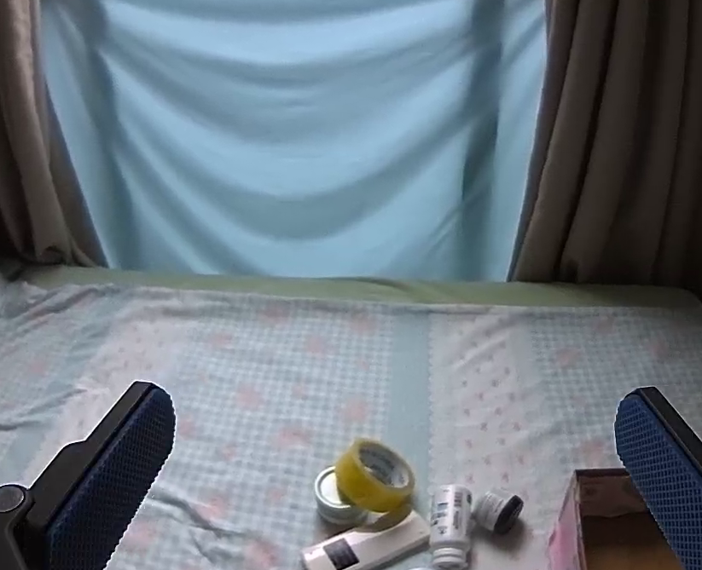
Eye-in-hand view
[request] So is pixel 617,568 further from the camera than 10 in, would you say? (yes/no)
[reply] Yes
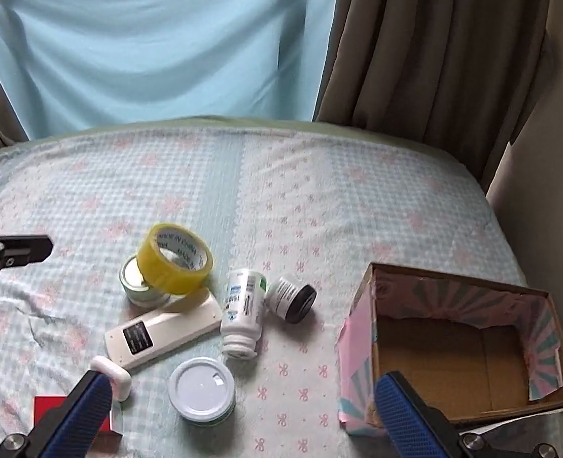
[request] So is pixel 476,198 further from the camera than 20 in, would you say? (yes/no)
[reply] Yes
